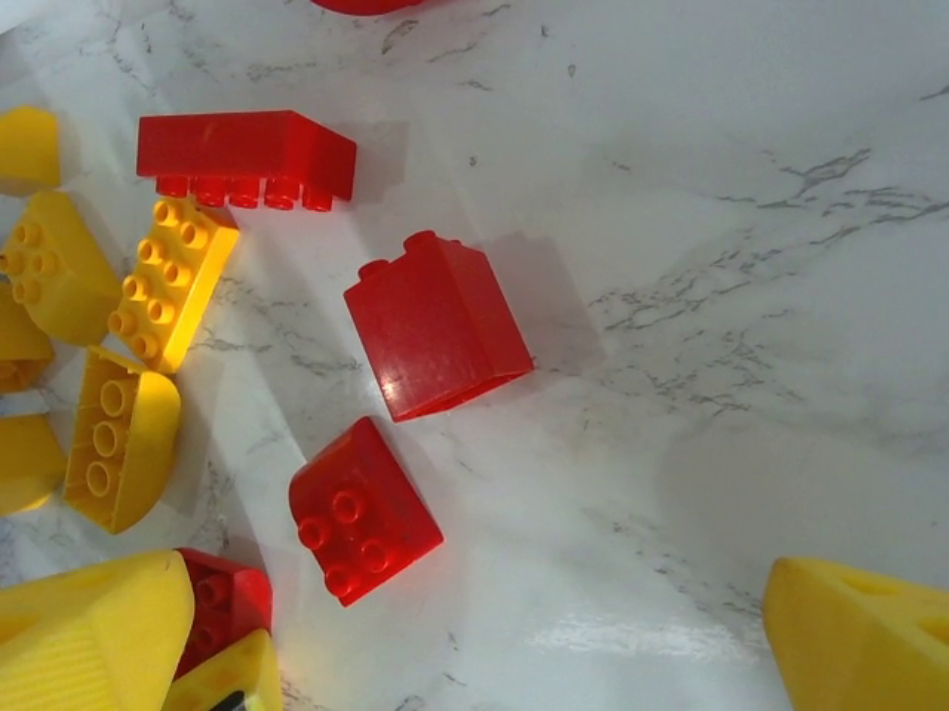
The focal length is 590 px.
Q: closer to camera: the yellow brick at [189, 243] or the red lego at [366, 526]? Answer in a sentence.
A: Of the yellow brick at [189, 243] and the red lego at [366, 526], nearest the camera position is the red lego.
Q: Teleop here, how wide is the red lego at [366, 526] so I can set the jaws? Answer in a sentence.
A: For the red lego at [366, 526], the width is 36 mm.
